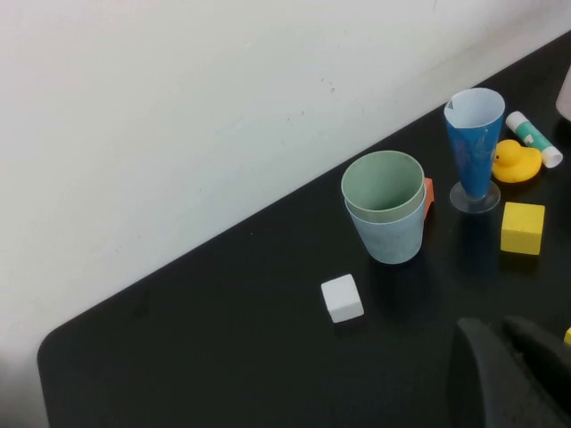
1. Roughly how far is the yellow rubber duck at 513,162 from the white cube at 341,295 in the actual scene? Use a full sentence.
The segment joining the yellow rubber duck at 513,162 and the white cube at 341,295 has a length of 9.8 inches.
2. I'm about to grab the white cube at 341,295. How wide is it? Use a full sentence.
The physical width of the white cube at 341,295 comes out to 1.3 inches.
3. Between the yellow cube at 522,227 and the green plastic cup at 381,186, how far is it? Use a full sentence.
A string stretched from the green plastic cup at 381,186 to the yellow cube at 522,227 would measure 5.6 inches.
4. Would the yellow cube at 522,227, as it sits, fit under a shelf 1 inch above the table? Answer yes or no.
No
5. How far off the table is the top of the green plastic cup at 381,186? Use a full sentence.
Measured up from the table, the highest point of the green plastic cup at 381,186 is at 4.2 inches.
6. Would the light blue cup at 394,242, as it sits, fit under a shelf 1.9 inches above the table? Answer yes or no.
No
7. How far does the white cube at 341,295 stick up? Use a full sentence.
The white cube at 341,295 rises 1.0 inches from the table.
